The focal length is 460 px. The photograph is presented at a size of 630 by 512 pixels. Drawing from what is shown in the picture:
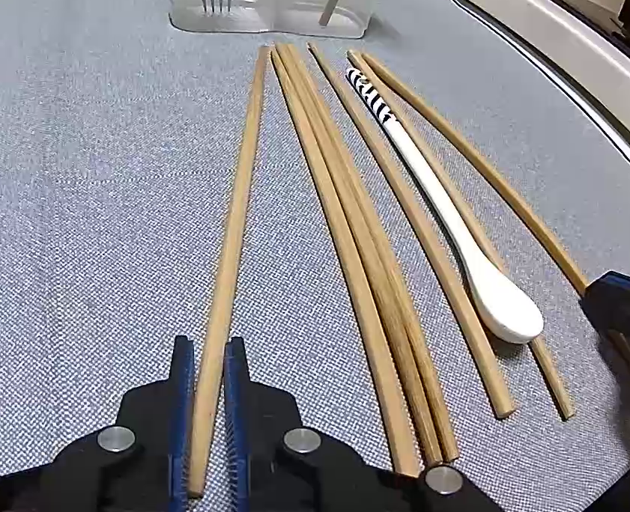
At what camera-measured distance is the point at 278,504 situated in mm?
67

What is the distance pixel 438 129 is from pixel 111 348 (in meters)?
0.205

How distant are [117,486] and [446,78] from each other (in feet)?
1.012

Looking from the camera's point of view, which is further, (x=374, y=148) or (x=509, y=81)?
(x=509, y=81)

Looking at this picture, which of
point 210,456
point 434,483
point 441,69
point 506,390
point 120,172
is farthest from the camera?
point 441,69

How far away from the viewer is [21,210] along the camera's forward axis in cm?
14.3

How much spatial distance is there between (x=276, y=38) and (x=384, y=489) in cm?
27.6

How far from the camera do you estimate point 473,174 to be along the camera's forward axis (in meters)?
0.226

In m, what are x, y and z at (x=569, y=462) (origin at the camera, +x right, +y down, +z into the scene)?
(0.095, 0.072, 0.134)

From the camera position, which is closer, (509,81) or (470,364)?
(470,364)

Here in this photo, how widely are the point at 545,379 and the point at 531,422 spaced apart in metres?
0.021

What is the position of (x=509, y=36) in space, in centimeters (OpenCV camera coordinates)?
(20.5, -20.9, 39.2)

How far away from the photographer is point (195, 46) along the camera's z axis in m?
0.250

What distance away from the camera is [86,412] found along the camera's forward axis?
0.108m

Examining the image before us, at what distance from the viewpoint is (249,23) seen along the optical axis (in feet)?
0.907

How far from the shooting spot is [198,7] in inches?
10.16

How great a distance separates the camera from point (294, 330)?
5.66 inches

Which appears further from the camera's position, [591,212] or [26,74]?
[591,212]

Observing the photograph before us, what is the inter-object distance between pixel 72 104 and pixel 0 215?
0.078 metres

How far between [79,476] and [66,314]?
7.4 cm

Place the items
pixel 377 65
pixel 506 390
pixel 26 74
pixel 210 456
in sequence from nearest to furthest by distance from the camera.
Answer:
pixel 210 456
pixel 506 390
pixel 26 74
pixel 377 65

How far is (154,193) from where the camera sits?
165 mm

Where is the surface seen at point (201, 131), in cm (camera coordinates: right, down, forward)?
(-5.0, -5.6, 19.6)
